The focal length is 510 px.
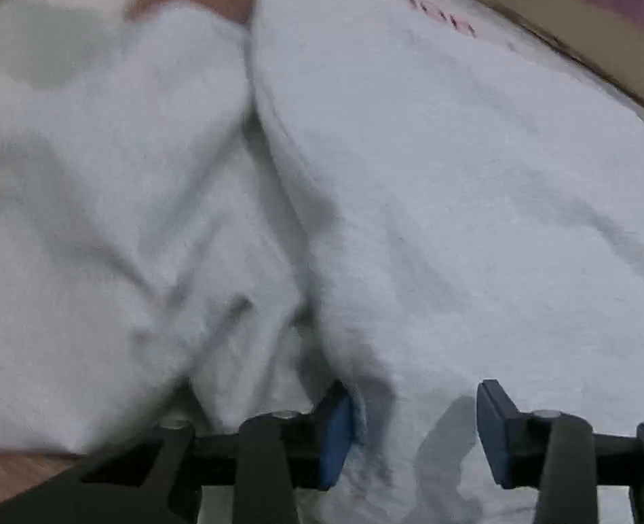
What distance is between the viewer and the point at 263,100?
192mm

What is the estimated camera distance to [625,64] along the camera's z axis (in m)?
0.47

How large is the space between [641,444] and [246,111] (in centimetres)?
17.6

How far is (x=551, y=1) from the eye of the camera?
43.3 centimetres

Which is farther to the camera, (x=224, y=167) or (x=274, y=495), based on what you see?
(x=224, y=167)

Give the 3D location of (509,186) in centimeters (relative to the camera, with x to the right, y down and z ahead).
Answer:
(9.0, -3.7, 23.4)

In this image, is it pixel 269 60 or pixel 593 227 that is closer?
pixel 269 60

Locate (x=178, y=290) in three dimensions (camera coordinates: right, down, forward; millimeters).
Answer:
(-46, 9, 158)

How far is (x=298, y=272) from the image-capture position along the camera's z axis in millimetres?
181

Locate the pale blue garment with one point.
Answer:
(476,208)

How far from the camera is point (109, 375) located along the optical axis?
0.14 meters

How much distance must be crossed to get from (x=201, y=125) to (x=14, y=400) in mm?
115

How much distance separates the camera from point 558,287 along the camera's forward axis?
0.21 metres

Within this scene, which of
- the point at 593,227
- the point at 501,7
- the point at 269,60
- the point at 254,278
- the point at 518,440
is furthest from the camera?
the point at 501,7

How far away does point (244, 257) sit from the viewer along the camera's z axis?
176 mm

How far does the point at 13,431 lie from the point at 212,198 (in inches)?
4.12

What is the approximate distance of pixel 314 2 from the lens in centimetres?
23.7

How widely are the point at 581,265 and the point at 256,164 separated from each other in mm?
160
